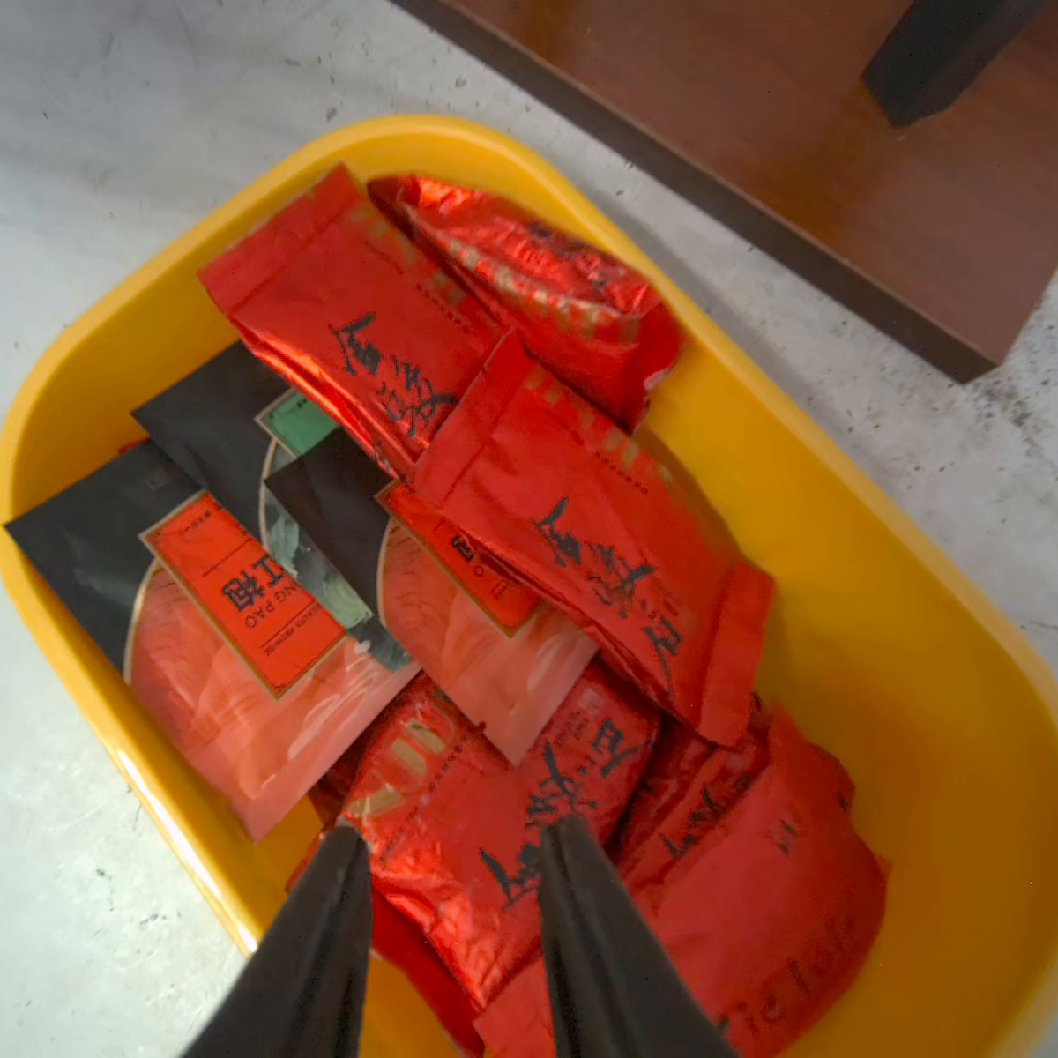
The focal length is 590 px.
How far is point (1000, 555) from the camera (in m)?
0.202
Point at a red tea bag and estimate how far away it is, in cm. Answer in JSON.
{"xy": [352, 314], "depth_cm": 14.8}
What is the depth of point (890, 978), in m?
0.138
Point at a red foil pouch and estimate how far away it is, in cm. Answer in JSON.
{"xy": [587, 310], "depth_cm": 14.6}
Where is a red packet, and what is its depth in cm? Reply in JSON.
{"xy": [446, 809], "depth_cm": 13.7}
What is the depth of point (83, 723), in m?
0.191
